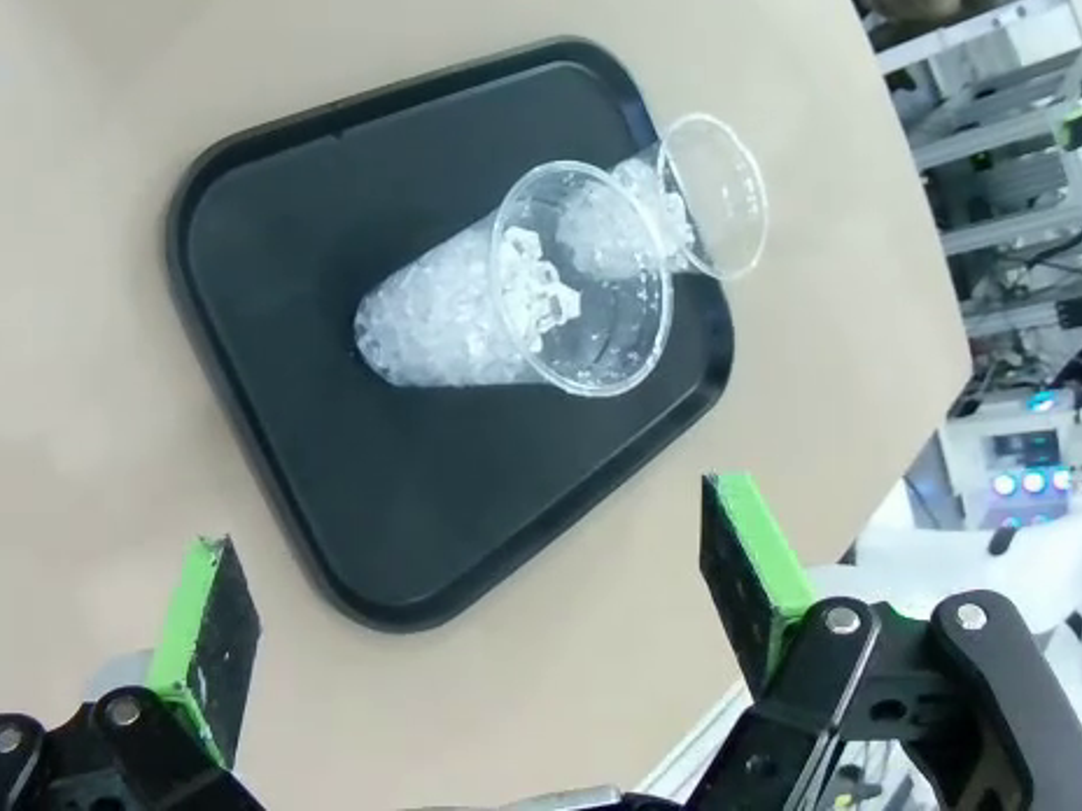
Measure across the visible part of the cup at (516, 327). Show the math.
True span ≈ 12.2 cm
Edges: (439, 385), (654, 225)
Apparent span = √((654 - 439)² + (385 - 225)²) = 268 px
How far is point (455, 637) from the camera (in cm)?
44.0
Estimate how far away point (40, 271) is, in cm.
35.2
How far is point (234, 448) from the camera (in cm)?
38.6
